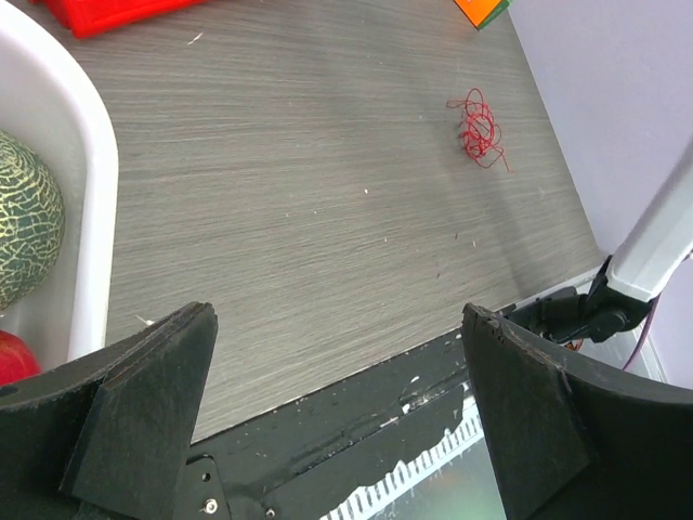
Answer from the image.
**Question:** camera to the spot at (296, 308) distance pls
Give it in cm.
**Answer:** Approximately 41.3 centimeters

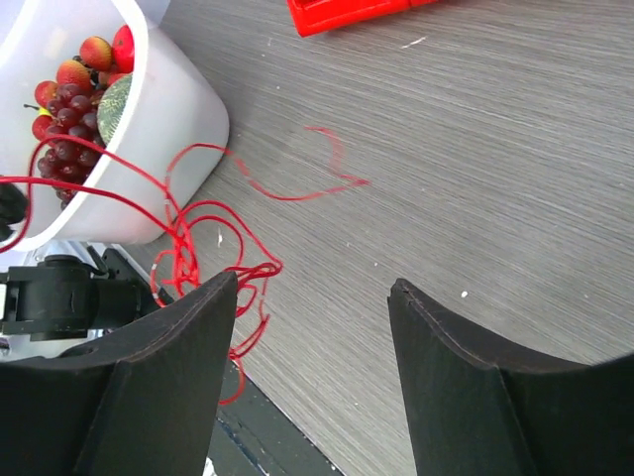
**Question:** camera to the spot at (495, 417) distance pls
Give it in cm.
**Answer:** Approximately 6.2 centimeters

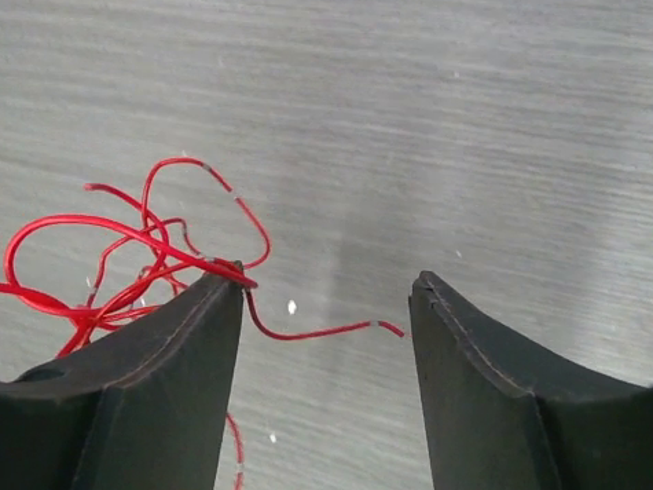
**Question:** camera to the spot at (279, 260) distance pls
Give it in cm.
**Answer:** Approximately 26.1 centimeters

